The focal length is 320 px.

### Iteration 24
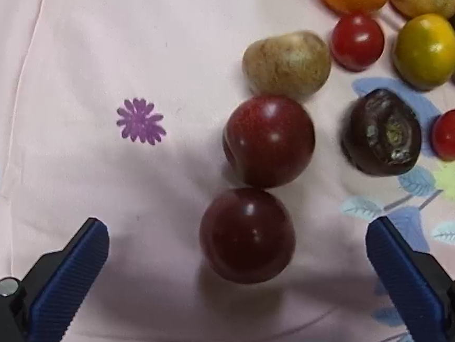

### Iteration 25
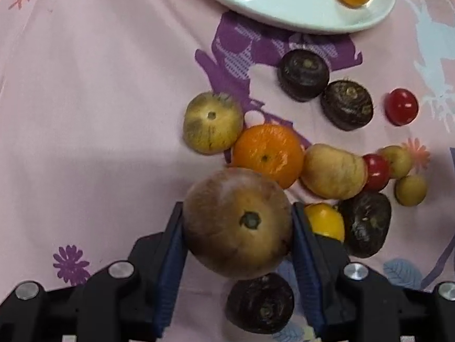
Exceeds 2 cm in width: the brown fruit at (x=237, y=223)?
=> yes
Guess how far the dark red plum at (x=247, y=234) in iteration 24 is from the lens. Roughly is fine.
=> 11 cm from the camera.
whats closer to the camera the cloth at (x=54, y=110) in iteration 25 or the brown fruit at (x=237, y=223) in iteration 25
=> The brown fruit is the nearer one.
